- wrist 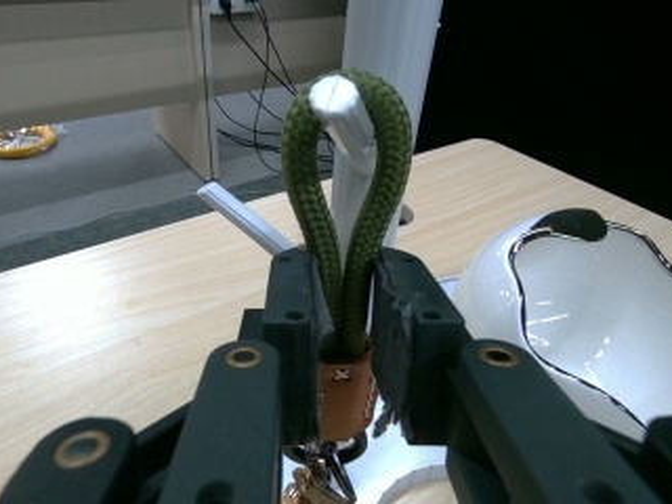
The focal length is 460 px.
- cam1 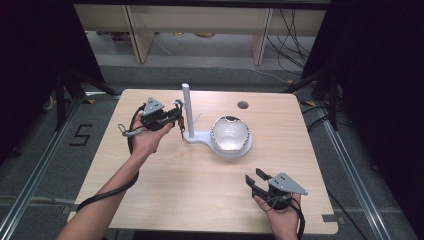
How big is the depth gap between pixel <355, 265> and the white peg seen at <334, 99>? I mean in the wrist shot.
2.3 centimetres

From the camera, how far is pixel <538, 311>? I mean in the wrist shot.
28.6 centimetres

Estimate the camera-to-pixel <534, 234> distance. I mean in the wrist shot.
23.0 centimetres

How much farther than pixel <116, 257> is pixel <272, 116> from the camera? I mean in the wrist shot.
163.0 centimetres

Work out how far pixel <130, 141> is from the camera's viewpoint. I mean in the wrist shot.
197.5 centimetres

